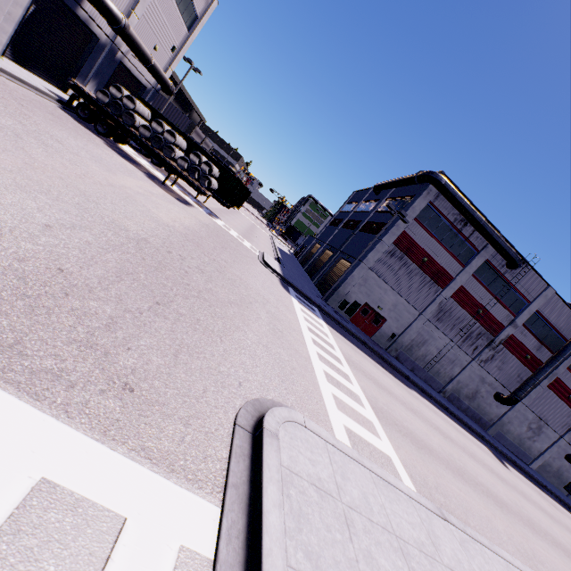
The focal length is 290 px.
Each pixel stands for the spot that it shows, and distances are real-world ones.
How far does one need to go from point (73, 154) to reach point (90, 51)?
15.1 metres

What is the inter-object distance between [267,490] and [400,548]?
2.79 meters

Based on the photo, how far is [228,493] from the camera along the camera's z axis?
11.5ft

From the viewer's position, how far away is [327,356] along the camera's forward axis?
1228cm

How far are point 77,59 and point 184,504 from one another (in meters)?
27.4

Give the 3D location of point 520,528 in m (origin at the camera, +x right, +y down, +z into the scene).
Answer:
(9.17, 9.49, 11.14)

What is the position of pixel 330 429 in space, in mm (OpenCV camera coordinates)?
(1090, 3485, 6906)

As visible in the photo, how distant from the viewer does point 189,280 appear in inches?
333

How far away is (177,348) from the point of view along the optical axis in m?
5.33

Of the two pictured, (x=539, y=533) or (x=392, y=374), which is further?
(x=392, y=374)

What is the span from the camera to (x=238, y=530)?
10.5 feet

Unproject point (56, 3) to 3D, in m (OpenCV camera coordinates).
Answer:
(-12.82, -15.82, 16.00)

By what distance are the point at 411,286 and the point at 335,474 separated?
24.6m

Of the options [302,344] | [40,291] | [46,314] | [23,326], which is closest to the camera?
[23,326]

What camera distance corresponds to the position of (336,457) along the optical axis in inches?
217

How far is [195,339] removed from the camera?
19.8ft

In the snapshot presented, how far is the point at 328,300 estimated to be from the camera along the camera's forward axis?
2636 cm

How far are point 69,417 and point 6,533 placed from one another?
1.06 meters

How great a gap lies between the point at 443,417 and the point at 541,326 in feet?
58.3

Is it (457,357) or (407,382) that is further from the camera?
(457,357)

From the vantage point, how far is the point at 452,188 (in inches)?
923

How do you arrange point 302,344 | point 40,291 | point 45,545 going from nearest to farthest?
point 45,545, point 40,291, point 302,344

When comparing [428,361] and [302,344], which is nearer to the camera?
[302,344]
